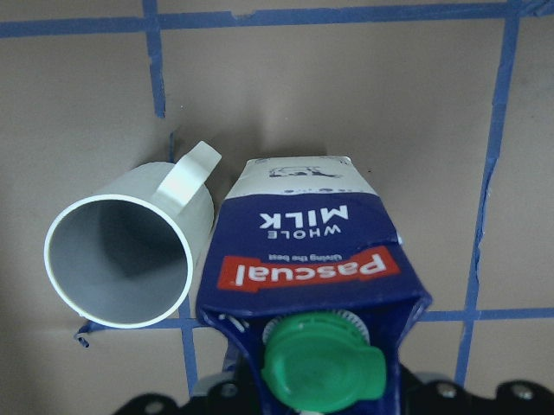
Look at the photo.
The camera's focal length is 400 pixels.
Q: Let me know the depth of point <412, 220>.
A: Approx. 31.6 centimetres.
Q: How far back from the lens is point <100, 220>?
A: Approx. 27.2 centimetres.
Q: If I drew a straight line from point <100, 220> to point <332, 93>, how long would it be?
A: Approx. 18.3 centimetres.
Q: Which has the larger distance to the camera, point <435, 93> or point <498, 400>?
A: Point <435, 93>.
Q: Point <332, 93> or point <141, 354>: which one is nearer the camera?
A: Point <332, 93>.
